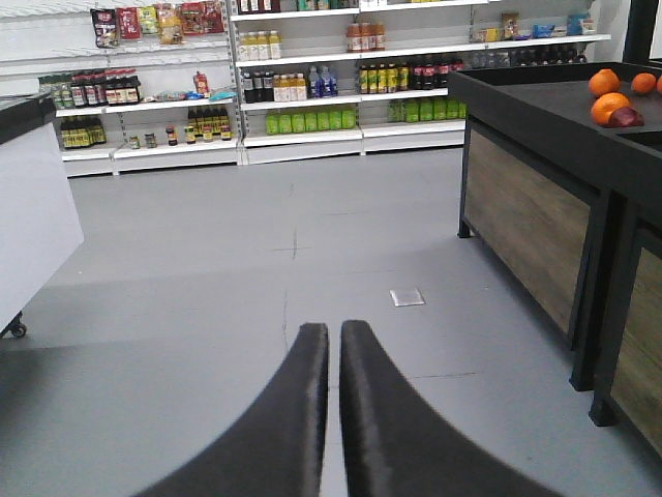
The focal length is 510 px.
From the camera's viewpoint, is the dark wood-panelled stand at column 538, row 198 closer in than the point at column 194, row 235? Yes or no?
yes
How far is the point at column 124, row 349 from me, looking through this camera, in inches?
69.2in.
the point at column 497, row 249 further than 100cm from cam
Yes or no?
yes
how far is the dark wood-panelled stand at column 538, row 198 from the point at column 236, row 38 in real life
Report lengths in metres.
I'd say 2.852m.
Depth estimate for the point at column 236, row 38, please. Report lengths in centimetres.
Roughly 373.5cm.
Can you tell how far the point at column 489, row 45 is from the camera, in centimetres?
I'd estimate 367.6cm.
